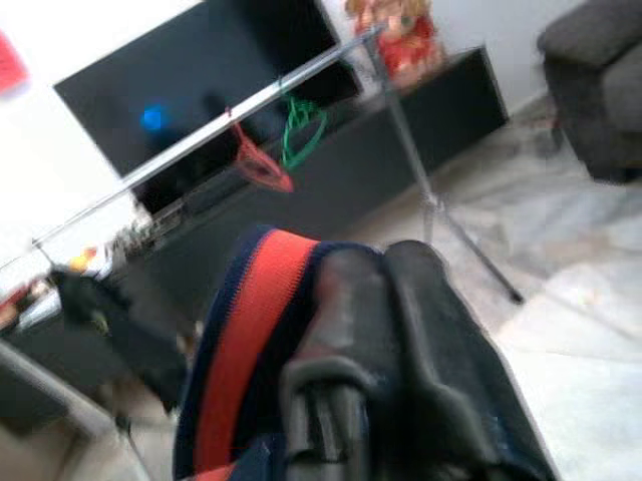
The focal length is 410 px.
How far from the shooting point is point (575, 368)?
2.786ft

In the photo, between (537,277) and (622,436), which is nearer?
(622,436)

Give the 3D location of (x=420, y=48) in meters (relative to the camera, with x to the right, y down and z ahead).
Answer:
(0.374, -0.706, 1.485)

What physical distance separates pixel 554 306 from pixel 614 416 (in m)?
0.292

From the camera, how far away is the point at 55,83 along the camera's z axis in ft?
4.467

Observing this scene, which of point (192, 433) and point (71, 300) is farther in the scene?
point (71, 300)

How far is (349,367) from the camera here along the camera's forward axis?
6.7 cm

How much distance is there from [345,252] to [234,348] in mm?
32

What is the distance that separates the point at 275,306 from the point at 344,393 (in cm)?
2.9

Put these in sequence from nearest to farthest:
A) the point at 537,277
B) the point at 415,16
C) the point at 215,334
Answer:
1. the point at 215,334
2. the point at 537,277
3. the point at 415,16

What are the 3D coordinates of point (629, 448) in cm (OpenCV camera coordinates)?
(53.2, 36.2, 68.9)

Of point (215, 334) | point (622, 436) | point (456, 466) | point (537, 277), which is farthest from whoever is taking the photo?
point (537, 277)

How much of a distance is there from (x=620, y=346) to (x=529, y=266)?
1.070 feet

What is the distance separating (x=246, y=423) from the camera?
0.088 metres

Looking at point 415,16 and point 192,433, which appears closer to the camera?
point 192,433

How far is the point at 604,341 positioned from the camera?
862mm

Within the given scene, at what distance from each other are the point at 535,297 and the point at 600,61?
0.613 meters

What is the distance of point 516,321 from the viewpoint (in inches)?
39.43

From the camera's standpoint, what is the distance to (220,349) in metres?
0.087

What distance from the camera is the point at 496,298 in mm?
1094

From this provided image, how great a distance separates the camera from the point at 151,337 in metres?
0.866

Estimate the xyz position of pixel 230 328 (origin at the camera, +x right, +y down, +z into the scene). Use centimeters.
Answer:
(-2.0, 2.0, 8.8)

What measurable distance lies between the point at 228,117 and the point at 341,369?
32.99 inches
